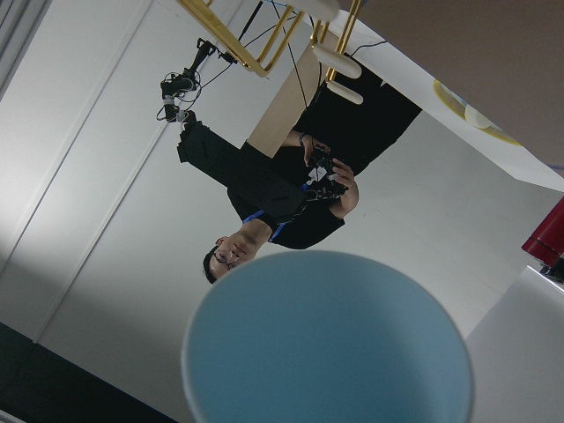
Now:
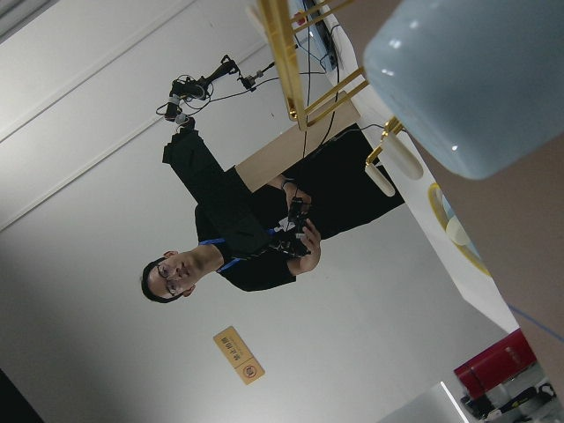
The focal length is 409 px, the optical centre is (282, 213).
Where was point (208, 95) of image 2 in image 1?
[197, 83]
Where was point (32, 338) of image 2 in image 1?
[138, 359]
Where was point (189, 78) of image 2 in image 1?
[173, 75]
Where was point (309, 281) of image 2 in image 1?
[362, 220]
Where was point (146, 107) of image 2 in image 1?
[149, 117]
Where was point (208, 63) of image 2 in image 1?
[188, 53]
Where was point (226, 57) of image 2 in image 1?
[201, 40]
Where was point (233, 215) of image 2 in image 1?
[262, 185]
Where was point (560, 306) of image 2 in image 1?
out of view
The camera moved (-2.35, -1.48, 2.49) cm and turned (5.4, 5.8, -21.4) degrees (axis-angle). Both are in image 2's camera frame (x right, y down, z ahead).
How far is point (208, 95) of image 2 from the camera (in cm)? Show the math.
Match in image 1: (197, 83)
Lens distortion: small
Without the rotation = (197, 83) rotated by (-5.4, -5.8, 21.4) degrees = (203, 92)
Shift in x = 203 - 208 = -5 px, too small to triangulate
Estimated depth: about 137.0 cm
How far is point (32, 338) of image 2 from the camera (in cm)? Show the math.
Match in image 1: (138, 359)
Lens distortion: small
Without the rotation = (138, 359) rotated by (-5.4, -5.8, 21.4) degrees = (29, 335)
Shift in x = 29 - 32 = -3 px, too small to triangulate
Estimated depth: about 259.4 cm
